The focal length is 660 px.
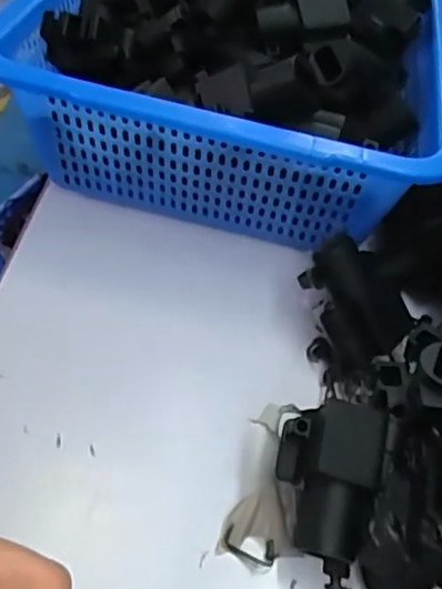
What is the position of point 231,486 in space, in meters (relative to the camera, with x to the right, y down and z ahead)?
(0.006, 0.098, 0.344)

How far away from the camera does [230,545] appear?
32.9 centimetres

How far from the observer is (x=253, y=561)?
12.77 inches

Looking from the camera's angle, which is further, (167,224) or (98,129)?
(167,224)

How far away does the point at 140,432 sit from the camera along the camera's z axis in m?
0.362

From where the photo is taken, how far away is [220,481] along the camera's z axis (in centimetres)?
34.6

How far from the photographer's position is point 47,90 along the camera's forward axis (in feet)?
1.210

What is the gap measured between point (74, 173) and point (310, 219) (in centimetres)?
16.7

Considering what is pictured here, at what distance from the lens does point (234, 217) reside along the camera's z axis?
0.452m

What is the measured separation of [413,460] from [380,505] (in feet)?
0.104

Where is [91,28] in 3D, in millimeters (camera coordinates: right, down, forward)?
(-85, -176, 425)

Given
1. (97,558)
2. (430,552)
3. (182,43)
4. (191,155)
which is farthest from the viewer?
(182,43)

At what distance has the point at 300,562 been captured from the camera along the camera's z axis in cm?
32.9

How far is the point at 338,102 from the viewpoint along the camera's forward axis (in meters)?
0.435

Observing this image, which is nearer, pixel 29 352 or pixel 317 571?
pixel 317 571

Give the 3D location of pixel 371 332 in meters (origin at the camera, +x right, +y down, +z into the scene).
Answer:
(0.088, 0.022, 0.383)

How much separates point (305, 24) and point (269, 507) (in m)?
0.336

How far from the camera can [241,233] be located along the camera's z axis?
468 millimetres

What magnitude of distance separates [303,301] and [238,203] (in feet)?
0.260

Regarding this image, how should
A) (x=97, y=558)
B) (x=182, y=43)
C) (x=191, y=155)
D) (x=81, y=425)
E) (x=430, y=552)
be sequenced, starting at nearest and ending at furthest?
(x=430, y=552) < (x=97, y=558) < (x=81, y=425) < (x=191, y=155) < (x=182, y=43)

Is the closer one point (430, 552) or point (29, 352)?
point (430, 552)

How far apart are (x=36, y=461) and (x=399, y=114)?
312 millimetres

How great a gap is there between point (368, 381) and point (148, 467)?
0.134 m
